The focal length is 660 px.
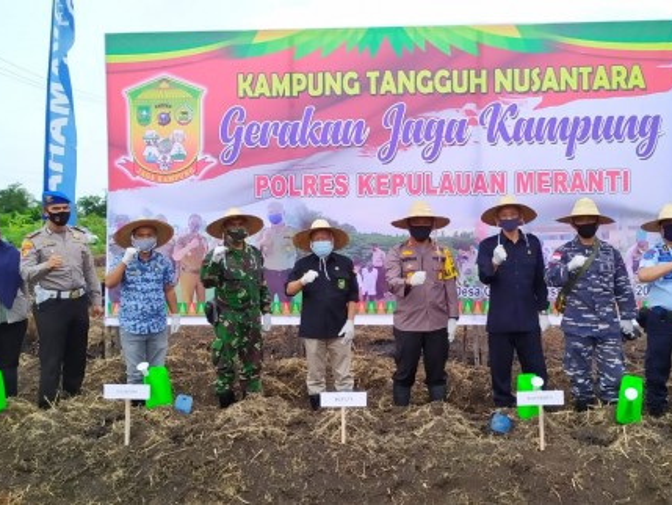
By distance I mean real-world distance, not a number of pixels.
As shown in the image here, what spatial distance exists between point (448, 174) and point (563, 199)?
121 centimetres

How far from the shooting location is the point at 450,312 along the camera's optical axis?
5.36m

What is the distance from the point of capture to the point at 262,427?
14.8 feet

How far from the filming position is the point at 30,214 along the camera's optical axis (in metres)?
46.5

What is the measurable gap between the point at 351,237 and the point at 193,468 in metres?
3.35

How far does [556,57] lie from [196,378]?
493 cm

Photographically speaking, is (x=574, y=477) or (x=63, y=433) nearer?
(x=574, y=477)

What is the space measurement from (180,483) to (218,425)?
0.57 metres

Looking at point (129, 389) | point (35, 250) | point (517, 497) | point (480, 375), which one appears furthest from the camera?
point (480, 375)

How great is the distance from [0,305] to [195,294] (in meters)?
2.18

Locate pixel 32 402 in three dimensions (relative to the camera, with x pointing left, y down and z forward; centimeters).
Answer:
(262, 130, 597)

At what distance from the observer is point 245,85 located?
707 cm

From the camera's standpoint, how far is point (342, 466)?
4.04m

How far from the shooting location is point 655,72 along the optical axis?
654 centimetres

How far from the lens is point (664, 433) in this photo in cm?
425

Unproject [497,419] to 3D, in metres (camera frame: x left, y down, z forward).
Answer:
(-1.12, 1.15, 4.51)

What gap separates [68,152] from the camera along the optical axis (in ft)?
24.6

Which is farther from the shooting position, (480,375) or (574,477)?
(480,375)

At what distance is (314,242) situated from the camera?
550 cm

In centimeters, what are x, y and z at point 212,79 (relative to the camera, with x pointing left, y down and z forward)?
(130, -183, 712)

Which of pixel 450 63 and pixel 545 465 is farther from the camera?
pixel 450 63

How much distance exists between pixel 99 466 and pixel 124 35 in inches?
186

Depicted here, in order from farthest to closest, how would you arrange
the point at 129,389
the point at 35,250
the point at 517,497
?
1. the point at 35,250
2. the point at 129,389
3. the point at 517,497
